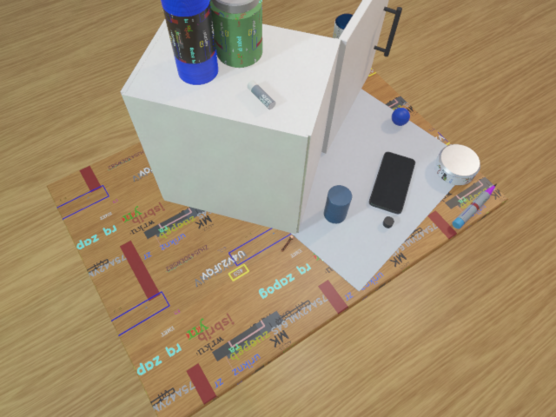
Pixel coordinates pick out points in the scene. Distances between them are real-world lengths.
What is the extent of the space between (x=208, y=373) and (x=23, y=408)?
1.03 metres

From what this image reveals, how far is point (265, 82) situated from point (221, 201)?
26.4 cm

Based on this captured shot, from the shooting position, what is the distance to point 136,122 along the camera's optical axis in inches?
27.06

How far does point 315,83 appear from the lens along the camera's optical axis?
25.79 inches

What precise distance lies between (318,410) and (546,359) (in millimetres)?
795

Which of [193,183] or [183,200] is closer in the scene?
[193,183]

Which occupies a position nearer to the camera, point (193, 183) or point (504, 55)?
point (193, 183)

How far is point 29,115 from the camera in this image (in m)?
2.00

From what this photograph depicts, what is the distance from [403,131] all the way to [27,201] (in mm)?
1506

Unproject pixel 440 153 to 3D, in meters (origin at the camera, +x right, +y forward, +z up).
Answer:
(0.336, 0.924, 0.114)

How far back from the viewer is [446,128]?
200.6cm

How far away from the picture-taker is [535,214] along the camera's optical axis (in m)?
1.80

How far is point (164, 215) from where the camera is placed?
883 mm

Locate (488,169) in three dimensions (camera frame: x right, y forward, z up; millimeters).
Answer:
(892, 1899, 164)

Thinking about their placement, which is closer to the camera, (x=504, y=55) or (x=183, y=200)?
(x=183, y=200)

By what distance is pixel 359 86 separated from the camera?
1.01 m

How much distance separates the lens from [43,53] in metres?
2.19
